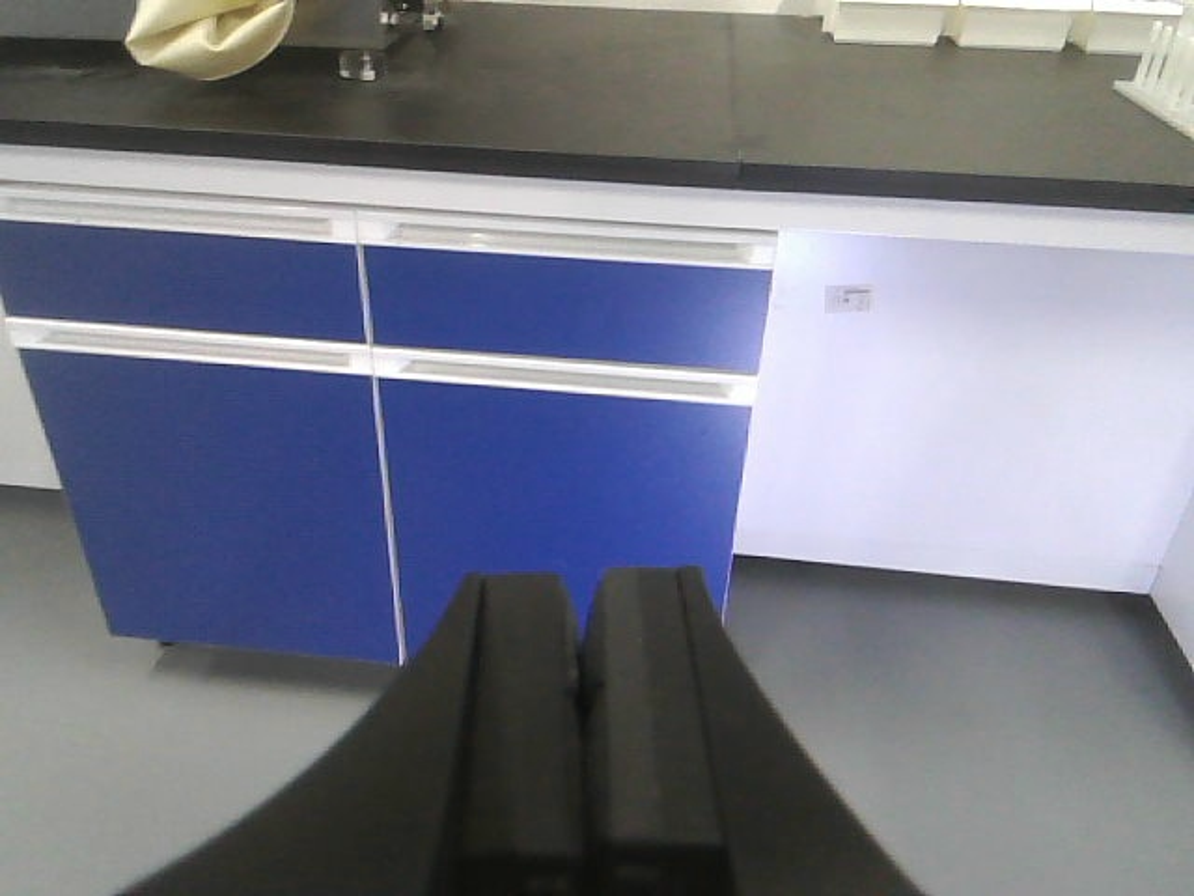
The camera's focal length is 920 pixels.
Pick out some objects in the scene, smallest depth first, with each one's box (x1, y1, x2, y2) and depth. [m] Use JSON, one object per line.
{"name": "blue cabinet", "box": [366, 246, 771, 373], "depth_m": 0.877}
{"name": "yellow cloth", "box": [125, 0, 295, 80], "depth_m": 0.887}
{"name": "white plastic rack", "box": [1116, 6, 1194, 138], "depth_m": 0.923}
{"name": "blue cabinet", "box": [382, 383, 748, 650], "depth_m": 0.986}
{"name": "blue cabinet", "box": [0, 222, 399, 663], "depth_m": 0.991}

